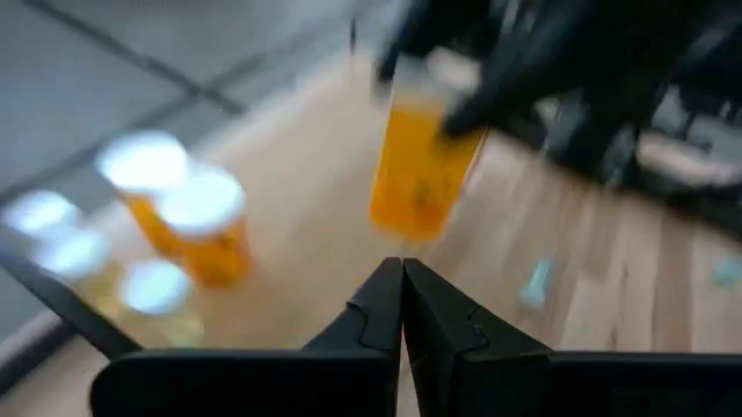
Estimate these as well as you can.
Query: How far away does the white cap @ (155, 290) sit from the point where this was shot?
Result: 0.173 meters.
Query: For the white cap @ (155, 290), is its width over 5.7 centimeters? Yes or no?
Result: No.
